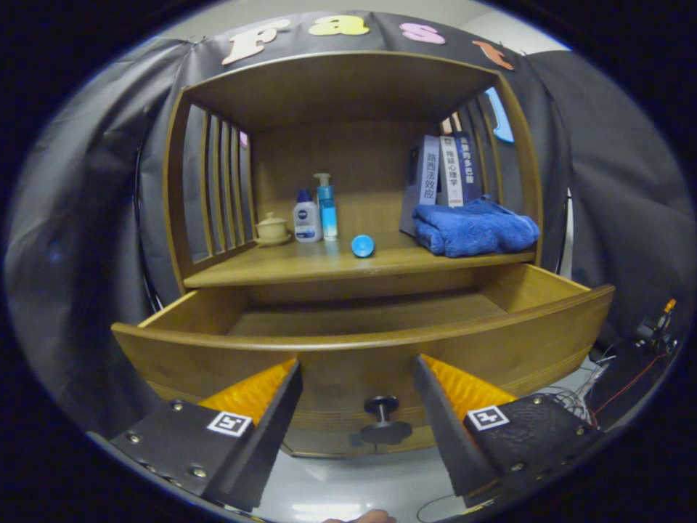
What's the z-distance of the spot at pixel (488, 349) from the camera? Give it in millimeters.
Looks like 141 mm.
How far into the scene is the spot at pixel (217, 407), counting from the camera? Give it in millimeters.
Looks like 75 mm.
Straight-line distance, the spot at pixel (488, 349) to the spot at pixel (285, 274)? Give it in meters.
That's roughly 0.241 m.
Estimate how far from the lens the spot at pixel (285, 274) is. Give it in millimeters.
Around 291 mm.
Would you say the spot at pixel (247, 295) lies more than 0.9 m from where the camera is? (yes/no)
no
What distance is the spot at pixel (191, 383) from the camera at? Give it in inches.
The spot at pixel (191, 383) sits about 6.0 in away.
